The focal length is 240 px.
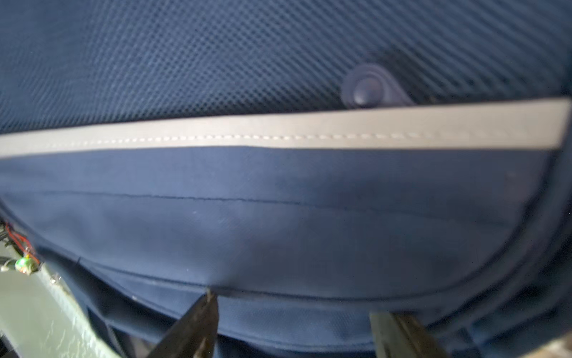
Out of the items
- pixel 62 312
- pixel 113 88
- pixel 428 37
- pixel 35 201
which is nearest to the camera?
pixel 428 37

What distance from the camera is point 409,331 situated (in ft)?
0.23

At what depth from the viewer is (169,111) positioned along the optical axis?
0.07m

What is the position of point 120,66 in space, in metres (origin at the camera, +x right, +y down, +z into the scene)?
(-0.046, -0.029, 0.068)

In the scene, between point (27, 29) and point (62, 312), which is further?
point (62, 312)

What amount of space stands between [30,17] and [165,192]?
6.2 cm

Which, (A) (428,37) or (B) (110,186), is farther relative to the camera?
(B) (110,186)

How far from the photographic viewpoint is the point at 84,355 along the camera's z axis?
0.38 meters

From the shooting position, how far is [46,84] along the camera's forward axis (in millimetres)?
79

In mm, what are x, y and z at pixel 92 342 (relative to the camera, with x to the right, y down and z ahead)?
(-261, 205, 347)

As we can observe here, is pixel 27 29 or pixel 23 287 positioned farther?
pixel 23 287

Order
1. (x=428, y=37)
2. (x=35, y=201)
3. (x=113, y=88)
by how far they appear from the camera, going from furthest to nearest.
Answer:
(x=35, y=201)
(x=113, y=88)
(x=428, y=37)

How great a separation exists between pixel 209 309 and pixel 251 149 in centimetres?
5.7

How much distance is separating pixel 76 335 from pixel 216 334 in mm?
422

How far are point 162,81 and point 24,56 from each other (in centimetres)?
5.3

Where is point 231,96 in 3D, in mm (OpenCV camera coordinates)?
(-14, -20, 62)

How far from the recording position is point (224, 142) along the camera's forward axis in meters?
0.07

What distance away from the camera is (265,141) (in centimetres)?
6.5

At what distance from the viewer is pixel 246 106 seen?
0.06 m

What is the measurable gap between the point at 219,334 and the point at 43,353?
23.98 inches

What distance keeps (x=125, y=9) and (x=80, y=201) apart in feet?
0.24

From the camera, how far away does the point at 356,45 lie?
51 mm

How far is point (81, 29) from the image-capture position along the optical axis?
0.07m
